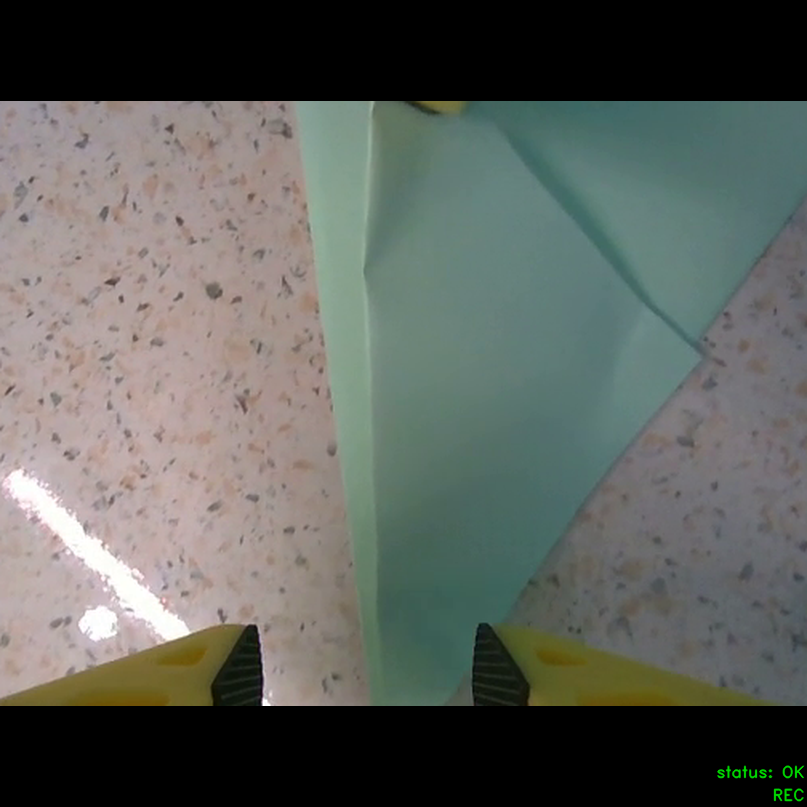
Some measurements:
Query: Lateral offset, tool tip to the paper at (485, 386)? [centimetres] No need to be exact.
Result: Right 2 cm.
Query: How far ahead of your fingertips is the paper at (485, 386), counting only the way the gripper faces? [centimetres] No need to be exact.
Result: 5 cm.
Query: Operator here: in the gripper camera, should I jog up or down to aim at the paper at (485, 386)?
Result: Up.
